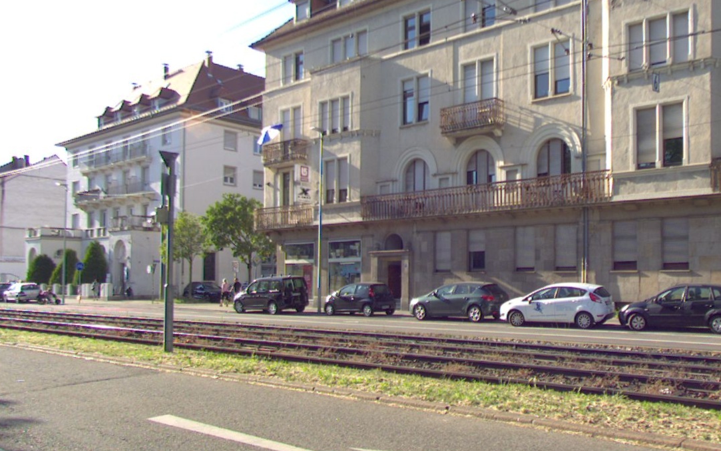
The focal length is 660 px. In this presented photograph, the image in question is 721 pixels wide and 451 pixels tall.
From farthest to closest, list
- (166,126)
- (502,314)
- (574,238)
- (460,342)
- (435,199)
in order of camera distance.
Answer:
(166,126) > (435,199) > (574,238) > (502,314) > (460,342)

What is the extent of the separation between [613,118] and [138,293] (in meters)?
44.1

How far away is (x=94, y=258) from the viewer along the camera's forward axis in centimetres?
6034

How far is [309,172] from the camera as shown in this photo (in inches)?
1437

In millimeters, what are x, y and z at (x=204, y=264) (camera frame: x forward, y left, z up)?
(61771, 13792, -3460)

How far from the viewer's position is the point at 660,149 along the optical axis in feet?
76.8

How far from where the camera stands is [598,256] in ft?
83.9

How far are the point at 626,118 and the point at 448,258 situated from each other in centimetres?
1055

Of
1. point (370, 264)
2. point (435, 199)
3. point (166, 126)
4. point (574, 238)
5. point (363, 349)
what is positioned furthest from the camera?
point (166, 126)

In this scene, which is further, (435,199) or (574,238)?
(435,199)

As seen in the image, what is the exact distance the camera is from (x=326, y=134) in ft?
119

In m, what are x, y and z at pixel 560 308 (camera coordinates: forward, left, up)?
(21.43, -6.69, -2.69)

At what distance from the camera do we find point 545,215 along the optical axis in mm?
27394

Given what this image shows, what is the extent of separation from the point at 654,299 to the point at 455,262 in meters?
12.1

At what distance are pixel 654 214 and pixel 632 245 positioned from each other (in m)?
1.46

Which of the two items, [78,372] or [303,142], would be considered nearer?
[78,372]

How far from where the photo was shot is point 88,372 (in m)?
10.4

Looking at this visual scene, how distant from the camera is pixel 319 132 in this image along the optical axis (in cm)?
3308

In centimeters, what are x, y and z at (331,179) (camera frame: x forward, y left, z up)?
(3627, 148, 239)

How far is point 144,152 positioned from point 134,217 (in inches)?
374

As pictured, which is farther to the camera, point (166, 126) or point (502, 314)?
point (166, 126)

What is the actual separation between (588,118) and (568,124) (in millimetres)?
899

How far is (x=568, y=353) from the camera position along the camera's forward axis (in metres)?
12.6
